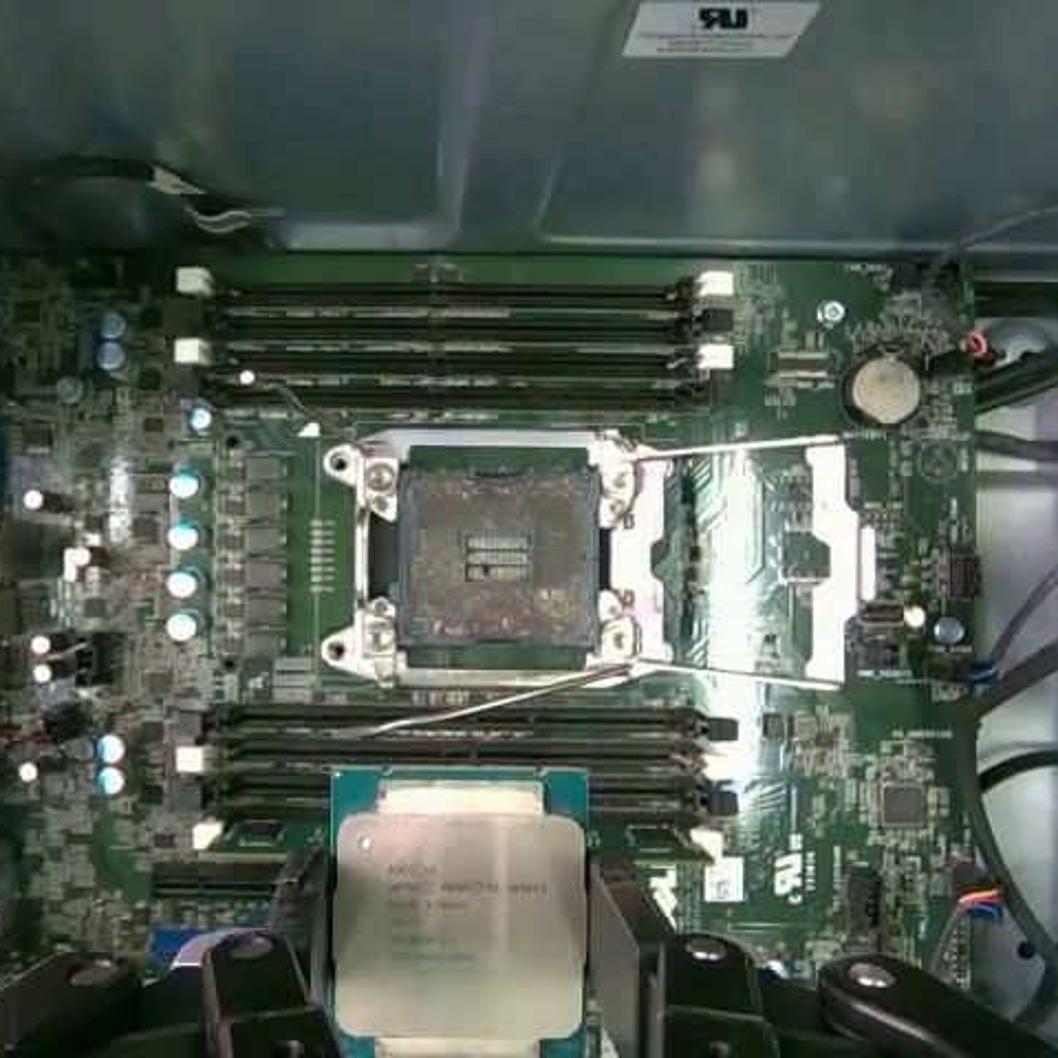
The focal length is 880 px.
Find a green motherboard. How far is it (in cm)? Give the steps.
Position in the image: (358, 494)
Endpoints: (24, 603), (974, 622)
Size in the image = √((974 - 24)² + (622 - 603)²) = 950 px
True size ≈ 28.4 cm
Depth = focal length · true size / size in the image = 880 · 28.4 / 950 = 26.3 cm
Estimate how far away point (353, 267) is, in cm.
26.3
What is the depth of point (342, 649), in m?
0.26
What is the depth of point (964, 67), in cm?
16.4
